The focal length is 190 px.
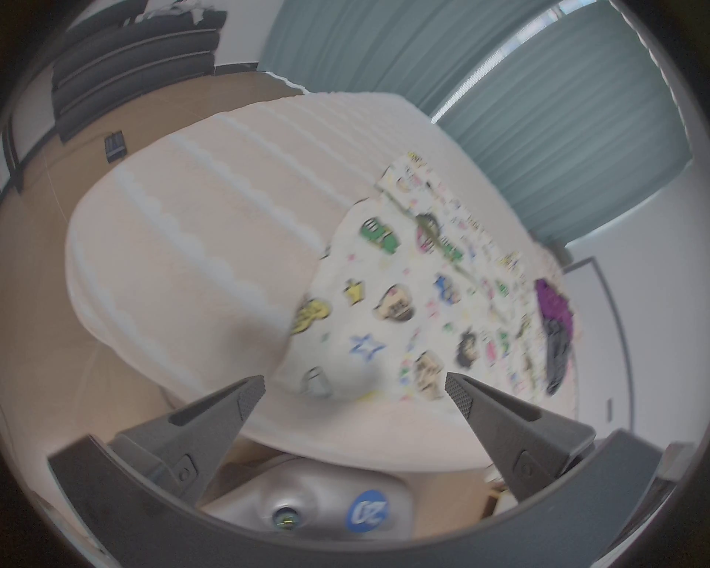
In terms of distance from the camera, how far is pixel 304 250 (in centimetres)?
16.2

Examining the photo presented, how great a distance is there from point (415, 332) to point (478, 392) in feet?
0.387

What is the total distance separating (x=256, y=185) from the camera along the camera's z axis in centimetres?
16.3

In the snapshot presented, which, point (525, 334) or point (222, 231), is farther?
point (525, 334)

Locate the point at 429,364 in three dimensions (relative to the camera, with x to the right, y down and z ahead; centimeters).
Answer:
(7.5, 8.1, 17.6)

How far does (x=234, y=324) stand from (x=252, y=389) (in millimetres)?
54

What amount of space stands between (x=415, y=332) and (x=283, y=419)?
13.6cm

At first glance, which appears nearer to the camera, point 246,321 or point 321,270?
point 246,321

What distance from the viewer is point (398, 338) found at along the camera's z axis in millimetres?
169

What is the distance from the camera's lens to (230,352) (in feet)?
0.362

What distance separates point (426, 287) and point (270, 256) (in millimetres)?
165

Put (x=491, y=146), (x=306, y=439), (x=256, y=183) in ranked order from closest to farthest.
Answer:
(x=306, y=439)
(x=256, y=183)
(x=491, y=146)

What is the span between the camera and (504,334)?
291 millimetres

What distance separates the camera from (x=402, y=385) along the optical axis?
0.514 ft

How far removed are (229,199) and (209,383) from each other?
0.483 ft

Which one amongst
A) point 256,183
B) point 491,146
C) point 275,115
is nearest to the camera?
point 256,183

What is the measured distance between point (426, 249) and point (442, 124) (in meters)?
1.505

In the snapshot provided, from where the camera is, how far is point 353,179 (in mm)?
243

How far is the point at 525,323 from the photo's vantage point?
37.2 cm

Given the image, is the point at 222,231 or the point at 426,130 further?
the point at 426,130

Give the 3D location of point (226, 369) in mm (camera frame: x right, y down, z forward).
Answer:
(-84, 57, 105)

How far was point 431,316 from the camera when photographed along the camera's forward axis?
0.197 meters

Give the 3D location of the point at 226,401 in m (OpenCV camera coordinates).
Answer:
(-0.049, 0.045, 0.058)
